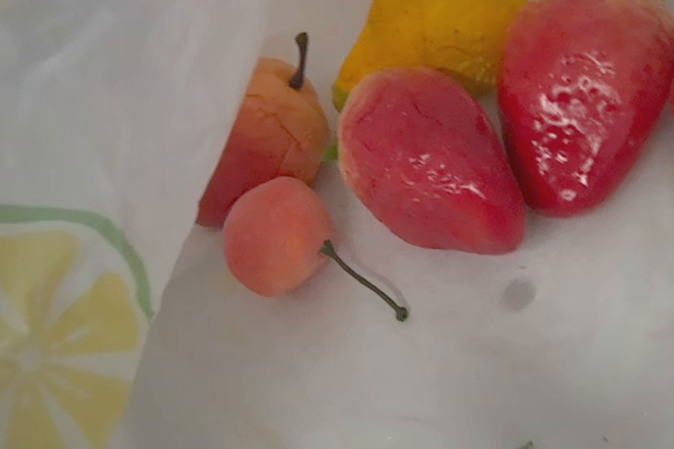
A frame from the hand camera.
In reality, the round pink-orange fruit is 3.9 centimeters wide.
